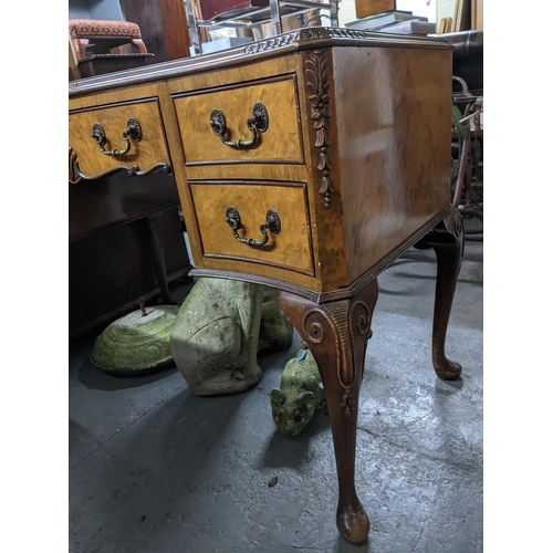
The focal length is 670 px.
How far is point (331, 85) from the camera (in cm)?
90.3
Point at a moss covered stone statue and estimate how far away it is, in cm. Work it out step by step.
Position in the image: (227, 334)
Edge pixels: (187, 383), (264, 287)
Size in pixels = sqrt((264 - 187)**2 + (383 - 287)**2) = 123 px
True size ~ 29.5 cm
Depth = focal length * true size / size in pixels = 670 * 29.5 / 123 = 160.7 cm
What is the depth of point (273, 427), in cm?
147.3
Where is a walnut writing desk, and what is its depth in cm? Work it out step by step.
Position in the image: (299, 183)
Edge pixels: (197, 59), (454, 377)
Size in pixels = sqrt((454 - 197)**2 + (377 - 59)**2) = 409 px
True size ~ 63.3 cm
Depth = focal length * true size / size in pixels = 670 * 63.3 / 409 = 103.7 cm
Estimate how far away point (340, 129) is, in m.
0.927
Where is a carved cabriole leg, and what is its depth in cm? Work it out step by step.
Position in the image: (340, 383)
Edge pixels: (331, 303), (355, 542)
Size in pixels = sqrt((355 - 331)**2 + (542 - 303)**2) = 240 px
True size ~ 37.6 cm
Depth = focal length * true size / size in pixels = 670 * 37.6 / 240 = 105.0 cm
